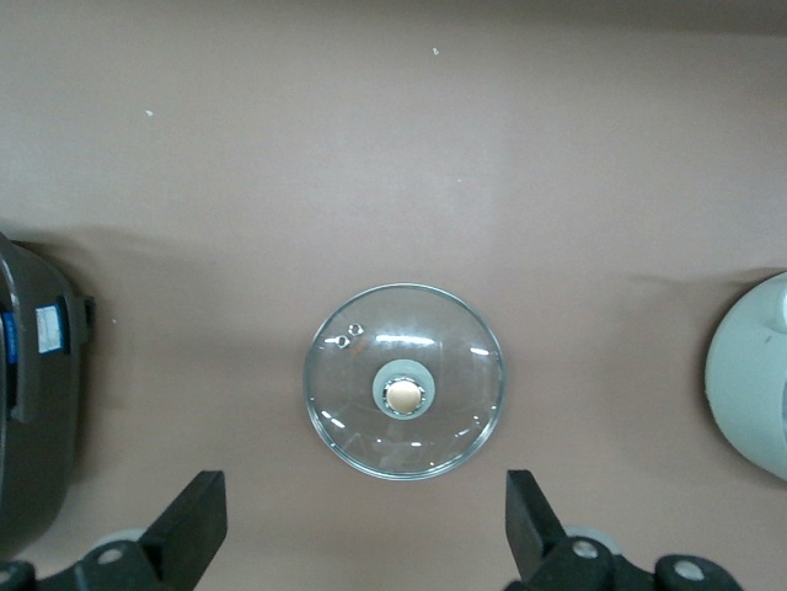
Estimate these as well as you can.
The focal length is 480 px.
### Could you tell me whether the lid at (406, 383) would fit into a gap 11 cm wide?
No

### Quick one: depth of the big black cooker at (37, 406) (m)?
0.458 m

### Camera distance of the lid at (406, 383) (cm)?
53.5 cm

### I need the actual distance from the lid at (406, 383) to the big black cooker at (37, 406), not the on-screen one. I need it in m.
0.368 m

